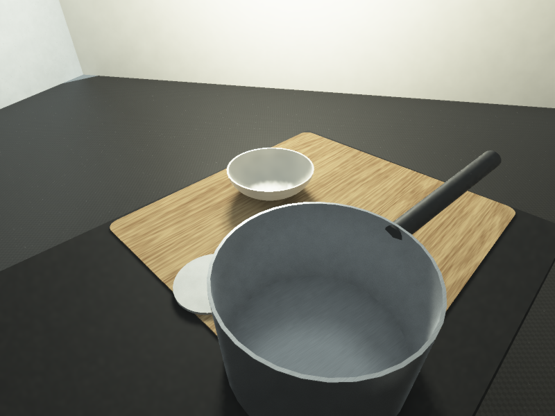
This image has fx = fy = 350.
- distance between the pot @ (x=330, y=304) and the bowl @ (x=270, y=173) (mm): 306
- the spot at (x=450, y=305) → the spot at (x=322, y=289) length (mm): 150
- dist the spot at (x=100, y=320) to the spot at (x=281, y=310) (mm): 208
